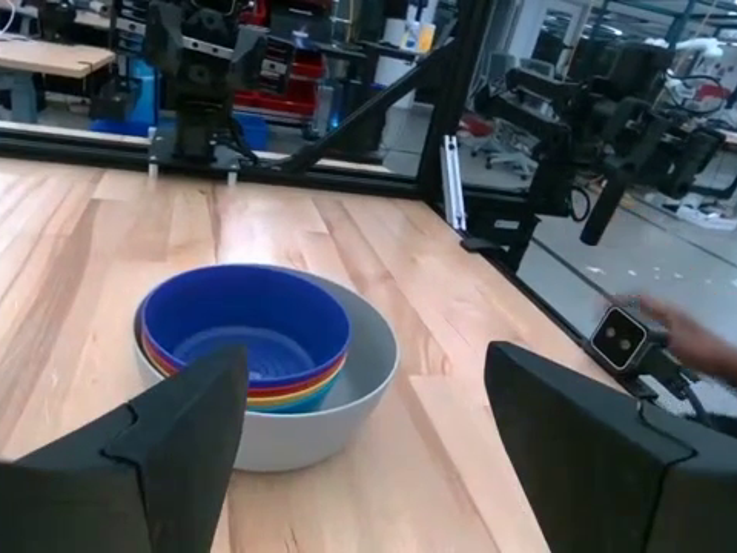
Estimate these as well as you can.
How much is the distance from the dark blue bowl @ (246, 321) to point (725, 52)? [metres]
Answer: About 4.912 metres.
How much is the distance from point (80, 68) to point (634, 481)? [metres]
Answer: About 2.117 metres.
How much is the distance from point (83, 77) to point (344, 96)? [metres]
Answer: About 2.458 metres.
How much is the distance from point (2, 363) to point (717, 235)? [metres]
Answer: About 5.244 metres.
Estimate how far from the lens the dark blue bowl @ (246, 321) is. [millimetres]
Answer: Around 335 millimetres.
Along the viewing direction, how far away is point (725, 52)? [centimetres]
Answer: Point (725, 52) sits about 400.5 centimetres away.
